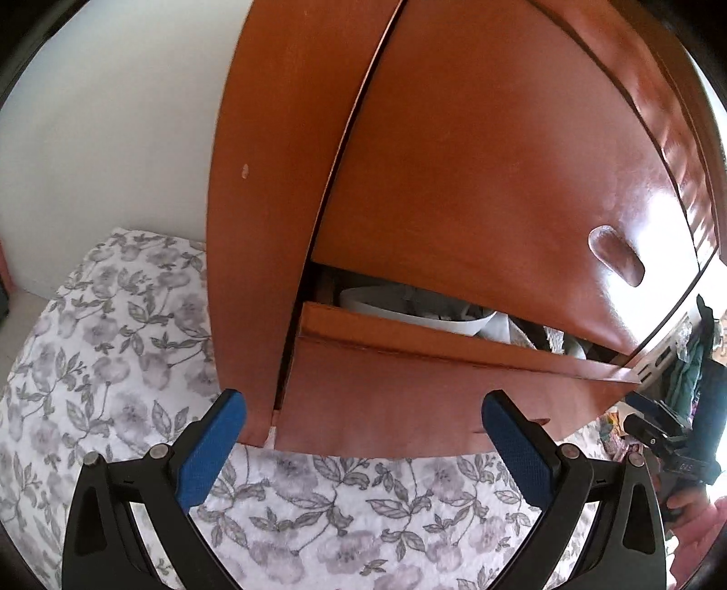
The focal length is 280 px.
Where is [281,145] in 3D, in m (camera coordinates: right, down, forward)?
(-0.028, -0.058, 0.081)

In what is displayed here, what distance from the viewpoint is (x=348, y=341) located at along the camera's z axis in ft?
0.355

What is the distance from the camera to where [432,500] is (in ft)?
1.021

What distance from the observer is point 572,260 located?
0.415 ft

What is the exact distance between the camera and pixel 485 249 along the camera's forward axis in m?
0.123

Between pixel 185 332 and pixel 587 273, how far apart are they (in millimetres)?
472

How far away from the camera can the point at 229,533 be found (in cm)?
20.8

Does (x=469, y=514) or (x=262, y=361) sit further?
(x=469, y=514)

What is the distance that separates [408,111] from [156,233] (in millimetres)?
639

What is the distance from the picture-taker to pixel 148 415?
0.848 feet

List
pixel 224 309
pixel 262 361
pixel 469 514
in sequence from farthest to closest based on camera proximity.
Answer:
pixel 469 514, pixel 262 361, pixel 224 309

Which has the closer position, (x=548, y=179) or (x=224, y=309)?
(x=548, y=179)

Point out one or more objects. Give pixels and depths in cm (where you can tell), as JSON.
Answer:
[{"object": "floral cloth", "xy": [114, 341]}, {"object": "wooden nightstand", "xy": [255, 227], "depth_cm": 10.4}]

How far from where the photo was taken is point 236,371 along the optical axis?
6.92 inches

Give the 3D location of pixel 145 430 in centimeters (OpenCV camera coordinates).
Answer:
(-26.9, 14.7, 24.4)

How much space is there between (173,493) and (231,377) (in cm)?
14.2

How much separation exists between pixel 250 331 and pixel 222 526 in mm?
253

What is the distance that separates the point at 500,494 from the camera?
1.111 ft
